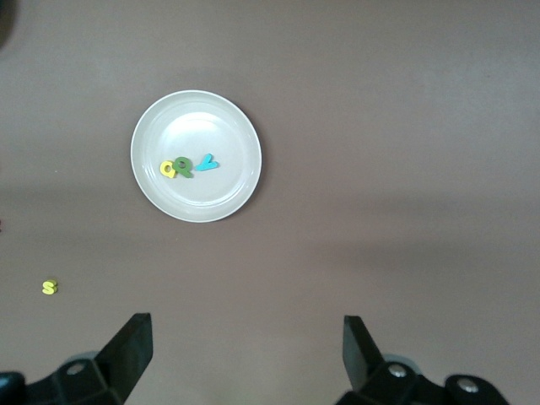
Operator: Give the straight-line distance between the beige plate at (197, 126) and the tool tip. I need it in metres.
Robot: 0.393 metres
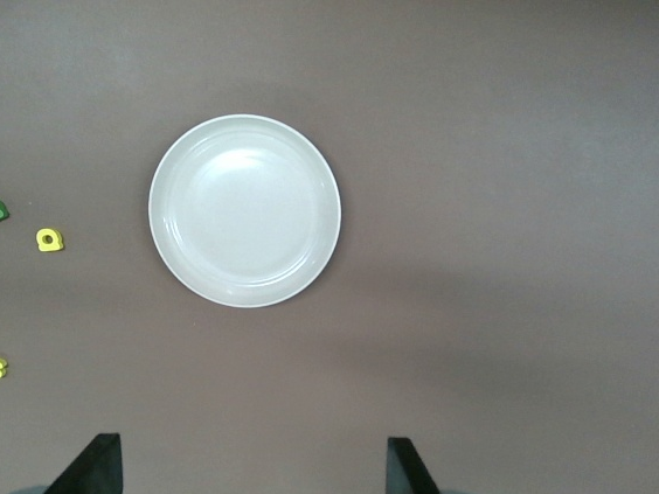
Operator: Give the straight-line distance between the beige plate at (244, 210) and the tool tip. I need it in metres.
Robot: 0.351 metres
